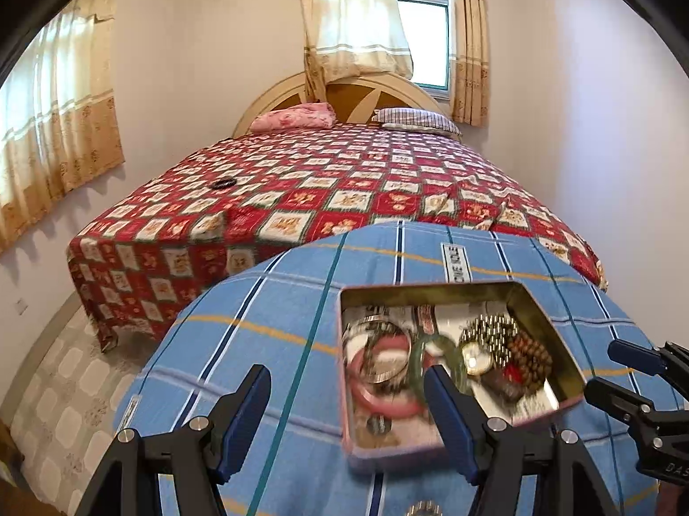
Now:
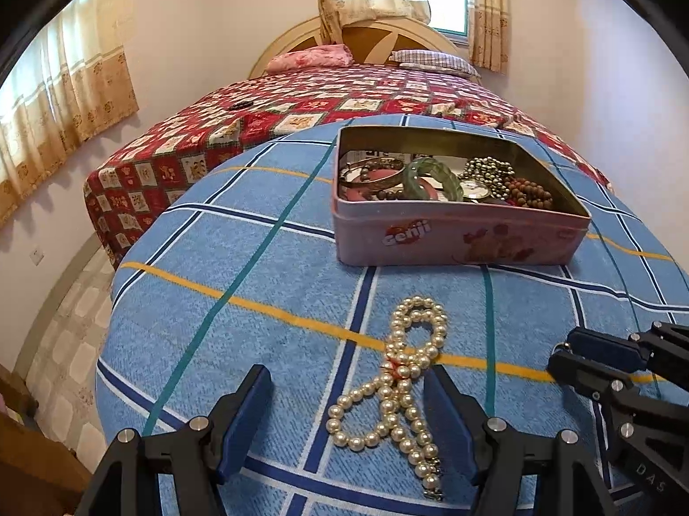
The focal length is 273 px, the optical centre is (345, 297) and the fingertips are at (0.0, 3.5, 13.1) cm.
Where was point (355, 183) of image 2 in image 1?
[360, 374]
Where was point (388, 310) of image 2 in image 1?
out of view
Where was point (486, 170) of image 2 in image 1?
[491, 334]
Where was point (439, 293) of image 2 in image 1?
[439, 494]
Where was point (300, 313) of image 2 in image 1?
out of view
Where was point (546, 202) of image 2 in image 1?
[547, 368]
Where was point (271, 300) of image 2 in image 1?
out of view
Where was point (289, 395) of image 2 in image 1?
out of view
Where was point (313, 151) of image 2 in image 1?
[306, 299]
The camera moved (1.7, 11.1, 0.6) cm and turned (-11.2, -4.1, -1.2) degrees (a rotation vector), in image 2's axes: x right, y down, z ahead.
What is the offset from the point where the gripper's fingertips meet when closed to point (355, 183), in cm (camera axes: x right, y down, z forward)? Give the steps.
Match in image 1: (360, 374)
Lens distortion: small
Corrected for the turn = (360, 374) rotated by (11.2, 4.1, 1.2) degrees = (378, 319)
Shift in y = 319 - 183 = 136 px
Pixels from centre = 319 - 297 = 22 px
Depth = (focal length * move down - pixels from centre * move ahead) / shift = (273 * 11.1 - 22 * 0.6) / 136 = (3030.3 - 13.2) / 136 = 3017.1 / 136 = 22.2 cm
Right of the camera ~ 0.8 cm
Down from the camera ~ -9.9 cm
From the fingertips = (right, down, depth) - fingertips = (0.8, -9.9, 22.2) - (0.0, 3.5, 13.1) = (0.8, -13.4, 9.1) cm
If I closed now, would that point be between the fingertips? no
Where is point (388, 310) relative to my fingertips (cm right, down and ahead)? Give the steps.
Match in image 1: out of view, so can't triangulate
Depth by eye ~ 14.9 cm
Right of the camera = (x - centre x) * depth / focal length = (388 - 345) * 14.9 / 273 = 2.3 cm
Down from the camera = (y - centre y) * depth / focal length = (310 - 297) * 14.9 / 273 = 0.7 cm
From the fingertips = (right, down, depth) - fingertips = (2.3, 0.7, 14.9) - (0.0, 3.5, 13.1) = (2.3, -2.8, 1.8) cm
If I closed now, would that point be between the fingertips? no
